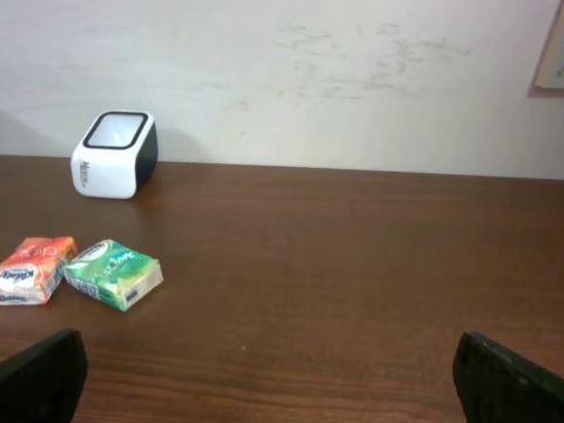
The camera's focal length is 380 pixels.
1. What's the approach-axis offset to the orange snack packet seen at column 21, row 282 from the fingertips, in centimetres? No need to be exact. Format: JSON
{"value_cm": 20}
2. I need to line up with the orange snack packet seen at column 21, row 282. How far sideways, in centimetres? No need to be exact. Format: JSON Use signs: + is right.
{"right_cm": -22}
